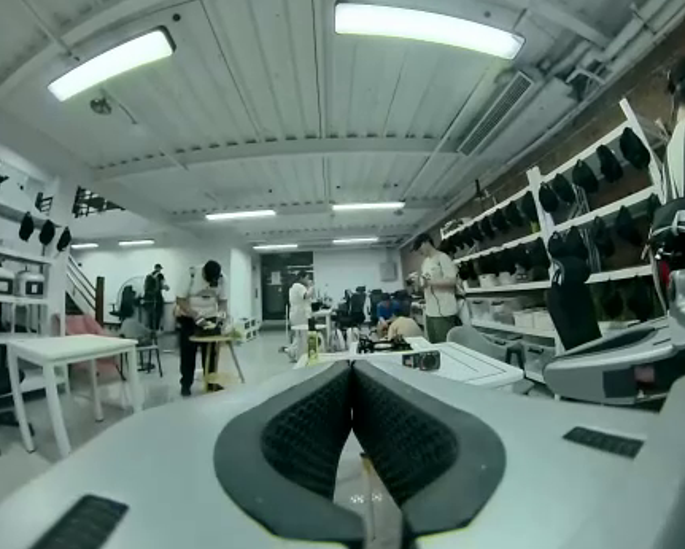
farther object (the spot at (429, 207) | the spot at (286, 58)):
The spot at (429, 207).
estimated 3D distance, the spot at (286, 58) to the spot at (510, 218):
2.58 m.
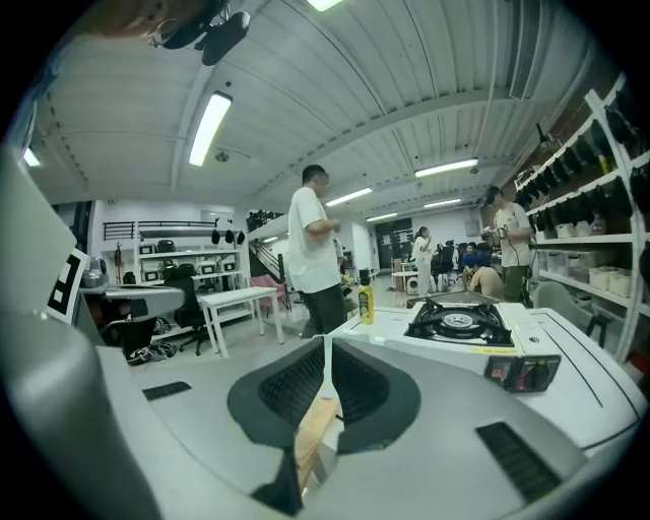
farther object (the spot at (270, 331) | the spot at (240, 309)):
The spot at (240, 309).
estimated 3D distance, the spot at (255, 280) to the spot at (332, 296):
3.03 m.
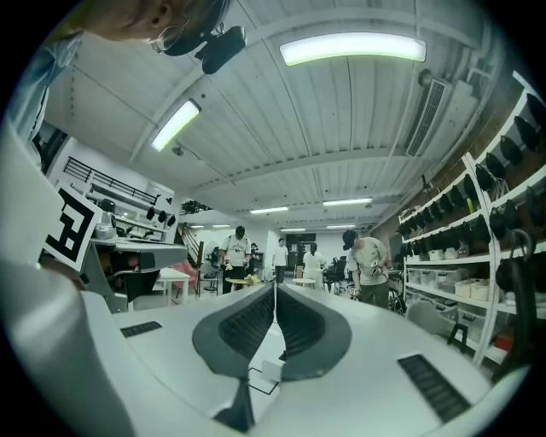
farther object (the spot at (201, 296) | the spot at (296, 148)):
The spot at (201, 296).
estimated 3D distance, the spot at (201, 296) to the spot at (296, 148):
3.96 m.
